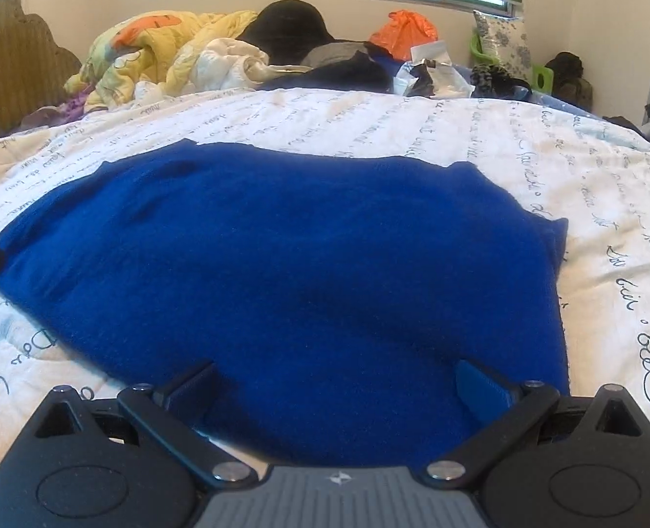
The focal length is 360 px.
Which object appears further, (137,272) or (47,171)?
(47,171)

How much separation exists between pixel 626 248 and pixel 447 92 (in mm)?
655

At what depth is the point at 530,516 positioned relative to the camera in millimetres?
39

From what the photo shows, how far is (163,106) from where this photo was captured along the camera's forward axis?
0.64 metres

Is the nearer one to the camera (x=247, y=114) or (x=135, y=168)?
(x=135, y=168)

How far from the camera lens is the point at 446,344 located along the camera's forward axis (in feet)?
0.42

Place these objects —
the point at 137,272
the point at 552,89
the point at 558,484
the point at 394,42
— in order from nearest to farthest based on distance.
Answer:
the point at 558,484
the point at 137,272
the point at 394,42
the point at 552,89

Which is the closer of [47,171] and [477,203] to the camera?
[477,203]

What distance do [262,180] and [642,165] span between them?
1.877 feet

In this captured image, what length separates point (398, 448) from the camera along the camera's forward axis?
0.342 feet

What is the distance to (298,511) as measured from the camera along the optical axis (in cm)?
4.6

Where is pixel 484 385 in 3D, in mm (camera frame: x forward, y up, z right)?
(100, -37, 48)

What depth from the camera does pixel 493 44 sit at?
186.7 cm

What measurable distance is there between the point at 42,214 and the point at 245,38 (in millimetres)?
871

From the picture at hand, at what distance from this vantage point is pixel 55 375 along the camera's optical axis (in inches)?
5.71

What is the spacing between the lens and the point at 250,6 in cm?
177.7

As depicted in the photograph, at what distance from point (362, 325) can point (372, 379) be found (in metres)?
0.02

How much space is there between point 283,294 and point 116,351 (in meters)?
0.09

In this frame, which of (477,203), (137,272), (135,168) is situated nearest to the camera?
(137,272)

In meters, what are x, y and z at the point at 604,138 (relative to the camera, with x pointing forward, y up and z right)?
(0.510, 0.244, 0.521)

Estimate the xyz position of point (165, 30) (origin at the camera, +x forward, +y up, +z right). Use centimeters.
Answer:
(81.8, 66.8, -46.0)

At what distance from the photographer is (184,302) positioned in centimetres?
17.0

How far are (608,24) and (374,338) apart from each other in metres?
2.95
